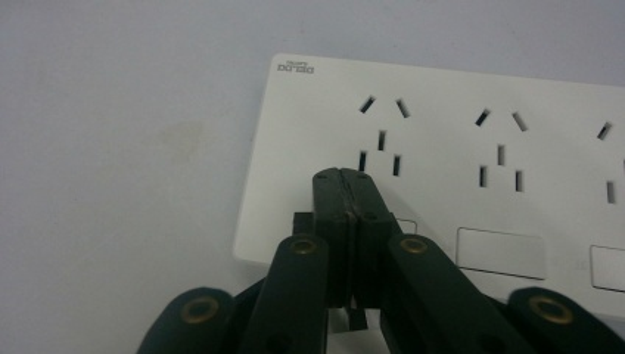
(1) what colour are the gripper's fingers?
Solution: black or very dark green
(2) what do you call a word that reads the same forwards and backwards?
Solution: a palindrome
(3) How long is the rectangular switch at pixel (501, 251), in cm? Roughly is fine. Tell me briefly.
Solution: The longest side of the rectangular switch at pixel (501, 251) is approximately 3 centimetres.
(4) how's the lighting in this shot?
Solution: a bit dim and flat
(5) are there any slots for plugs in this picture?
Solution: yes, there are several plug slots in the panel.
